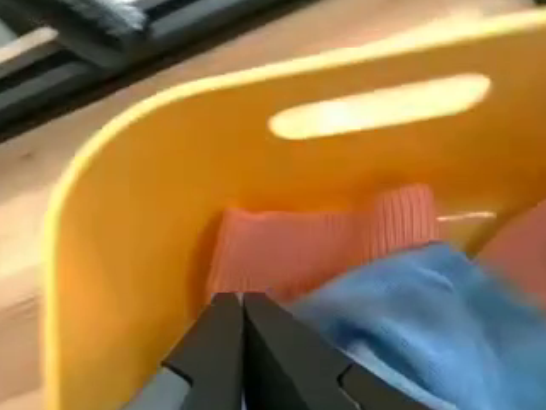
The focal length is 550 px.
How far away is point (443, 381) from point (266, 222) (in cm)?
6.3

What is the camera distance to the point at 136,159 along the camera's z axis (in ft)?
0.42

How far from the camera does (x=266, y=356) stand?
0.08 meters

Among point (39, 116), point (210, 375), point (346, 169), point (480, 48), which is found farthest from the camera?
point (39, 116)

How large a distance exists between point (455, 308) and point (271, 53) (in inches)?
4.40

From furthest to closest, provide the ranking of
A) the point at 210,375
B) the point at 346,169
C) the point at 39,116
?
the point at 39,116
the point at 346,169
the point at 210,375

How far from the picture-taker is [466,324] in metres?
0.14

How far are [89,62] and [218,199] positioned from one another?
8.0 centimetres

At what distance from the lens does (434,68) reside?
0.12 metres

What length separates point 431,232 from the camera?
157 millimetres

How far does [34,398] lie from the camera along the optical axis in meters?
0.18

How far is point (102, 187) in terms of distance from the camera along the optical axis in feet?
0.41

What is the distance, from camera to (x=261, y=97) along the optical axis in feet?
0.40

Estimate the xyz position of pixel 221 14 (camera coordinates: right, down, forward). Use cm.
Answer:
(-1.8, -6.6, 19.3)

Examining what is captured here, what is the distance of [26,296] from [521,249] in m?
0.16

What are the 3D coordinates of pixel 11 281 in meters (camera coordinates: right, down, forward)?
(-0.098, 0.029, 0.195)

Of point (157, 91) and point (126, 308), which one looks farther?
point (157, 91)

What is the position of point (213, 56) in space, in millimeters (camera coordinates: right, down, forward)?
(-23, -55, 205)

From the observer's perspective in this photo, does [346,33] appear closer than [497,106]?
No

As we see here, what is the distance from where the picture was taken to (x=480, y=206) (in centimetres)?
17.3

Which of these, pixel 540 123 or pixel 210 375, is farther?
pixel 540 123

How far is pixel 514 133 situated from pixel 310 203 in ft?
0.18
